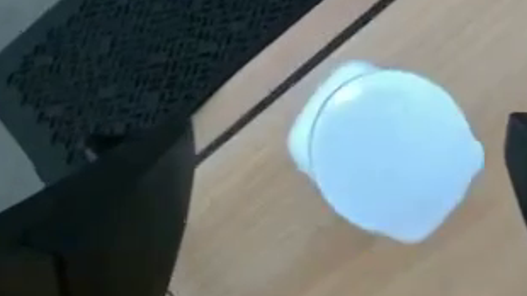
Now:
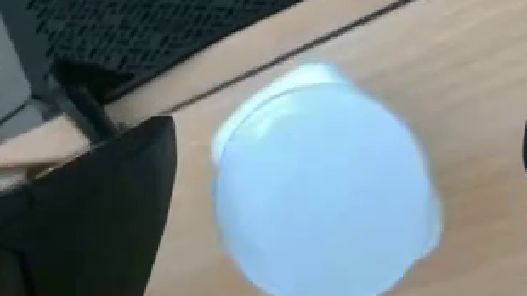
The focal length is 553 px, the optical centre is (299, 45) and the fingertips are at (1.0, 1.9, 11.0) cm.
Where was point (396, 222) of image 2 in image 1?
[448, 150]
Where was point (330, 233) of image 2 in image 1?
[404, 179]
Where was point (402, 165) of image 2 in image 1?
[443, 112]
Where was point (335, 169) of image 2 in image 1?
[394, 130]
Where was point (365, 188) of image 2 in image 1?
[421, 137]
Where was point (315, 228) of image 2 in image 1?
[391, 179]
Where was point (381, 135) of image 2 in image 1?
[421, 95]
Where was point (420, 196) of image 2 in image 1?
[463, 126]
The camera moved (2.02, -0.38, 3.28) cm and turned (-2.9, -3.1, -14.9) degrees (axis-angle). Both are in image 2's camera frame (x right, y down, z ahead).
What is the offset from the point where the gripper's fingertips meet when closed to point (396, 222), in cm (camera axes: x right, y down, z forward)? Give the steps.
Match in image 1: (448, 150)
Lens distortion: small
Corrected for the turn = (448, 150) rotated by (2.9, 3.1, 14.9) degrees = (450, 162)
Disparity in y = 162 - 222 = -60 px
Pixels from centre = 162 - 45 = 117 px
Depth = (focal length × move down - pixels from centre × move ahead) / disparity = (553 × (-0.38) - 117 × 3.28) / (-60) = (-210.14 - 383.76) / (-60) = -593.9 / (-60) = 9.9 cm
Right of the camera = (x - centre x) × depth / focal length = (396 - 299) × 9.9 / 553 = 1.7 cm
Down from the camera = (y - centre y) × depth / focal length = (222 - 45) × 9.9 / 553 = 3.2 cm
From the fingertips = (right, down, depth) - fingertips = (1.7, 3.2, 9.9) - (1.0, 1.9, 11.0) = (0.7, 1.3, -1.1) cm
Is that point where the fingertips would close? yes
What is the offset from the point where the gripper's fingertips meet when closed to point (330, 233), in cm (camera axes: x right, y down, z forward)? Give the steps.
Match in image 1: (404, 179)
Lens distortion: small
Corrected for the turn = (404, 179) rotated by (2.9, 3.1, 14.9) degrees = (399, 177)
Disparity in x = 399 - 330 = 69 px
Pixels from centre = 399 - 299 = 100 px
Depth = (focal length × move right - pixels from centre × move ahead) / disparity = (553 × 2.02 - 100 × 3.28) / 69 = (1117.06 - 328) / 69 = 789.06 / 69 = 11.4 cm
Right of the camera = (x - centre x) × depth / focal length = (330 - 299) × 11.4 / 553 = 0.6 cm
Down from the camera = (y - centre y) × depth / focal length = (233 - 45) × 11.4 / 553 = 3.9 cm
From the fingertips = (right, down, depth) - fingertips = (0.6, 3.9, 11.4) - (1.0, 1.9, 11.0) = (-0.4, 2.0, 0.4) cm
Is that point where the fingertips would close? no
